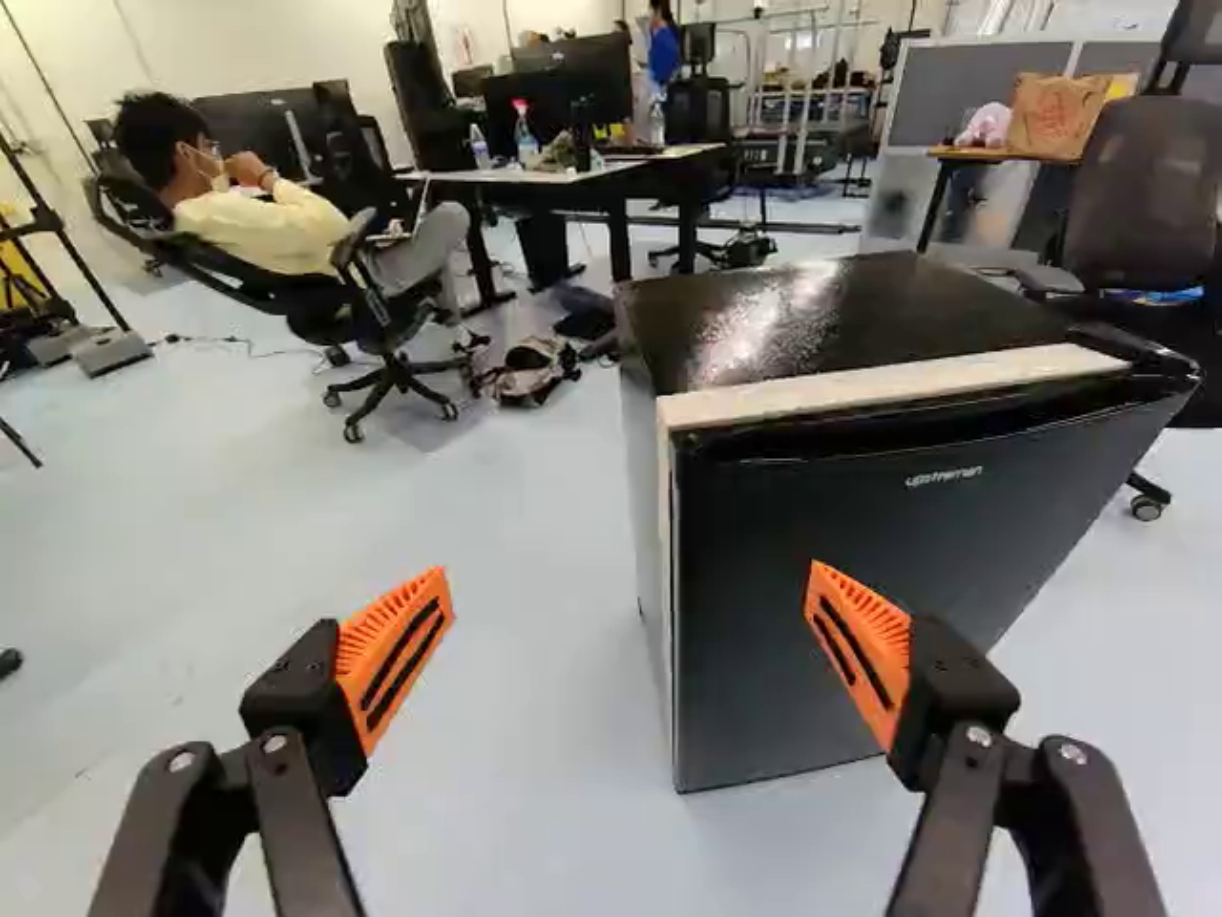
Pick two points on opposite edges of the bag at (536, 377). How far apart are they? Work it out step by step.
Actual size ≈ 30.7 cm
Opposite edges: (536, 337), (536, 405)
Apparent size = 405 − 337 = 68 px
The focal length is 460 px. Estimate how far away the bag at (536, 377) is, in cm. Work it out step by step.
Depth = focal length × actual size / apparent size = 460 × 30.7 / 68 = 207.7 cm
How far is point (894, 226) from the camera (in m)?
3.037
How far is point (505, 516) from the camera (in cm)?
143.7
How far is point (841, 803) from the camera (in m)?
0.813
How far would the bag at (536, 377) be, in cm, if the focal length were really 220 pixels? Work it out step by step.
Depth = focal length × actual size / apparent size = 220 × 30.7 / 68 = 99.3 cm
